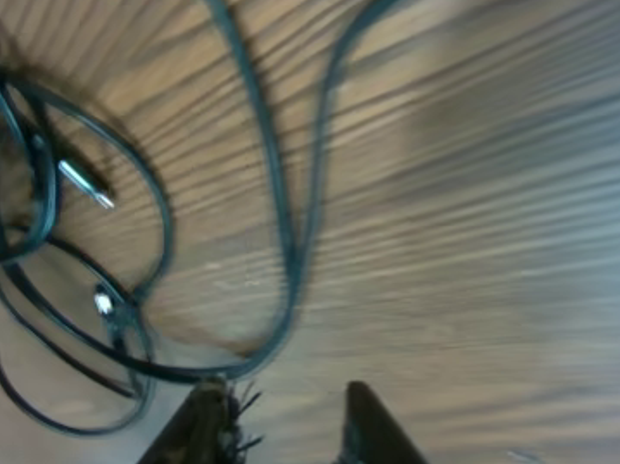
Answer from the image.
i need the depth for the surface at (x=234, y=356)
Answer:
Its depth is about 28.1 cm.
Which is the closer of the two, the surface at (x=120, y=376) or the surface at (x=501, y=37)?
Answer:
The surface at (x=501, y=37) is nearer.
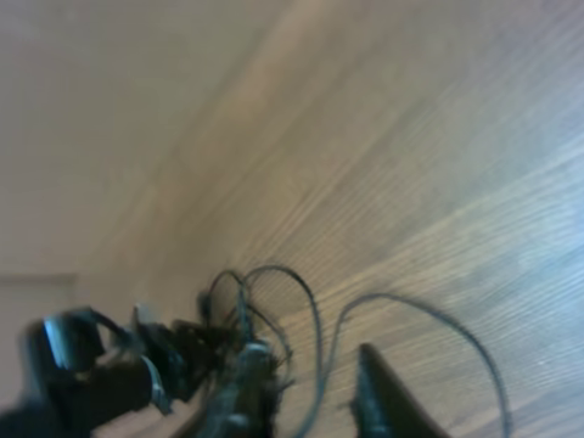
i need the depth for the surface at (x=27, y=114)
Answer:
Its depth is about 58.9 cm.
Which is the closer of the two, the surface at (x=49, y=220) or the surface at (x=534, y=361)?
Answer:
The surface at (x=534, y=361) is nearer.
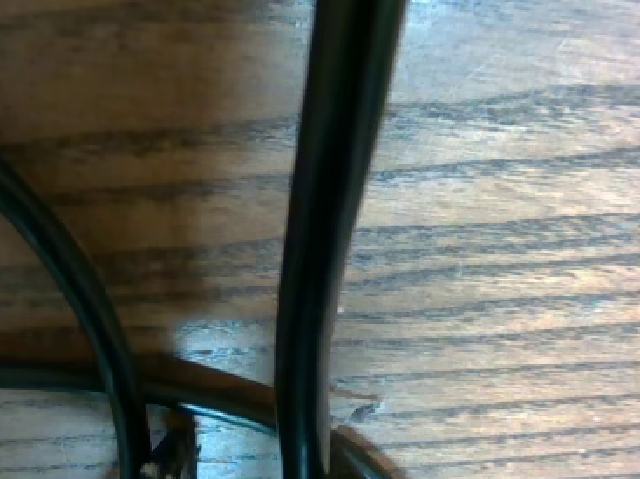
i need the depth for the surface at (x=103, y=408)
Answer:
Its depth is about 8.7 cm.
